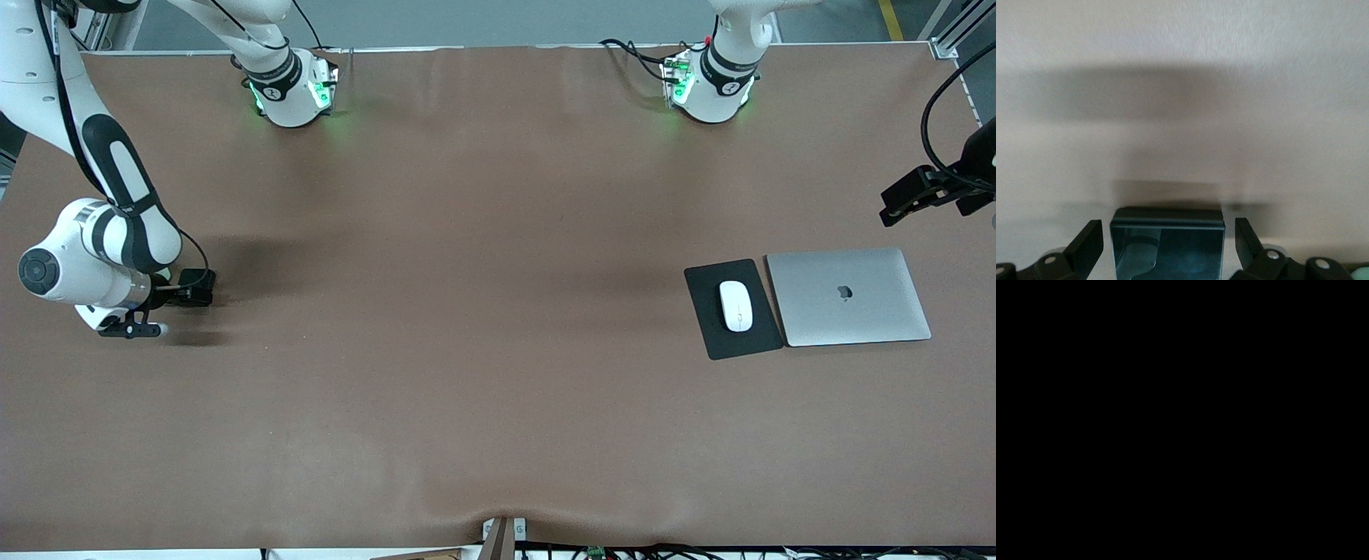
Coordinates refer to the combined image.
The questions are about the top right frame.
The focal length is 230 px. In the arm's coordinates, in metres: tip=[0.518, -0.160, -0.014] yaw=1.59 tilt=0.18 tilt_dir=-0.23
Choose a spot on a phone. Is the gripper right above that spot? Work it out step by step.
Phone: pixel (1167, 242)
Where the gripper would land: (1168, 223)
Gap right in the image ≈ 0.002 m
Gap up in the image ≈ 0.006 m (as if seen from straight overhead; perspective puts the point's pixel below the landing spot)
Image right, in the arm's axes = (cos(yaw), sin(yaw)) = (cos(1.59), sin(1.59)) = (-0.019, 1.000)
Image up, in the arm's axes = (-sin(yaw), cos(yaw)) = (-1.000, -0.019)
Move = gap right × image right + gap up × image up = 0.002 × (-0.019, 1.000) + 0.006 × (-1.000, -0.019) = (-0.006, 0.002) m
Target = tip + move = (0.518, -0.160) + (-0.006, 0.002) = (0.512, -0.158) m
Length of the move = √((-0.006)² + 0.002²) = 0.006 m
Lined up (within 0.02 m)? 0.006 < 0.02, so yes
